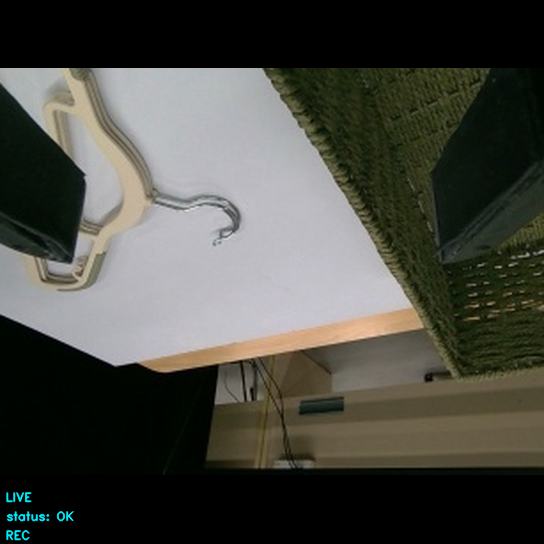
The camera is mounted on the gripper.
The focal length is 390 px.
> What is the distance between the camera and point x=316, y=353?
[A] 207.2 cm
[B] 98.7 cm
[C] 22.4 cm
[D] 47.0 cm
[A]
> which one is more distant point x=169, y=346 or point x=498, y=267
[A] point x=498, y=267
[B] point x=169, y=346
[B]
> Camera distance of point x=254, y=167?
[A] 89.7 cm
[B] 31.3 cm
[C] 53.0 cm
[B]
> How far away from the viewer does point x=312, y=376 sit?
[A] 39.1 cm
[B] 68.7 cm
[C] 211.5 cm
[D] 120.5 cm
[C]
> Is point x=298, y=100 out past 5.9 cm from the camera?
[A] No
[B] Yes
[B]
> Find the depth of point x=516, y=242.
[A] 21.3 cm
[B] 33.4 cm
[B]
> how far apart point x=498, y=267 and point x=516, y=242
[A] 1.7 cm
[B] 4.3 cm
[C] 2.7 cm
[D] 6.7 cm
[C]
